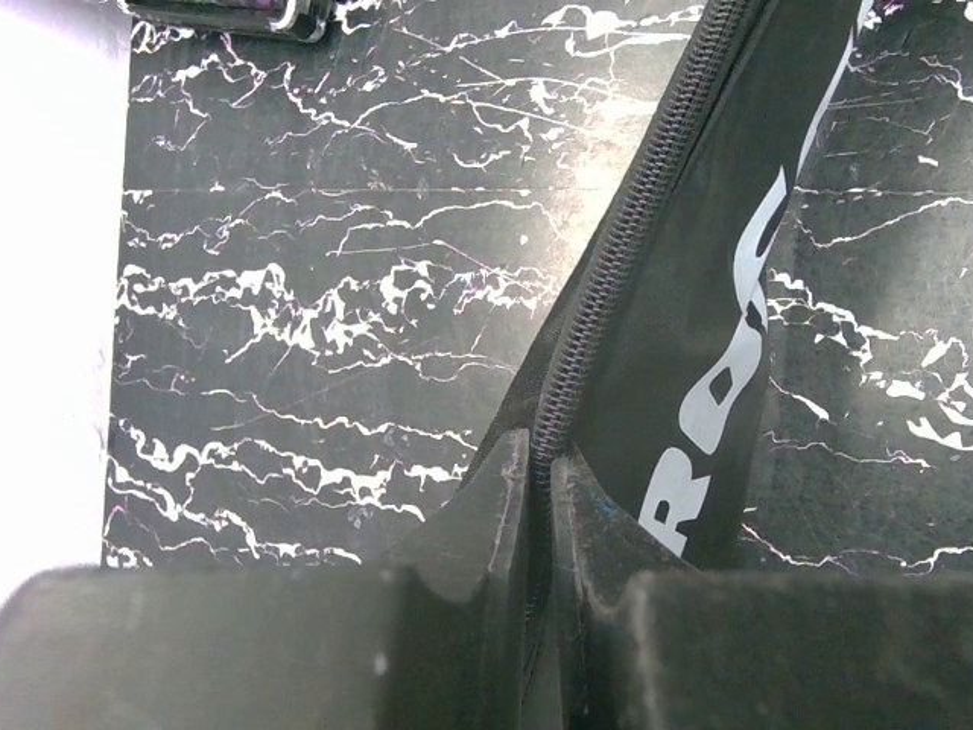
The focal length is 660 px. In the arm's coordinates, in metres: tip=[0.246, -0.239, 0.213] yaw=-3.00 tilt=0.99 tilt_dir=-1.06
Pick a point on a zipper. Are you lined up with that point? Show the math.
Zipper: pixel (706, 60)
Where the gripper would land, going straight down: (738, 416)
Error right in the image ≈ 0.039 m, ignoring height (the point only appears left of the landing spot because of the viewpoint)
Error up in the image ≈ 0.080 m
Image right, in the arm's axes = (cos(yaw), sin(yaw)) = (cos(-3.00), sin(-3.00)) = (-0.990, -0.141)
Image up, in the arm's axes = (-sin(yaw), cos(yaw)) = (0.141, -0.990)
Move = error right × image right + error up × image up = 0.039 × (-0.990, -0.141) + 0.080 × (0.141, -0.990) = (-0.027, -0.085) m
Goal = tip + move = (0.246, -0.239) + (-0.027, -0.085) = (0.219, -0.324) m
Distance to move = √((-0.027)² + (-0.085)²) = 0.089 m
Lined up (within 0.02 m)? 0.089 ≥ 0.02, so no
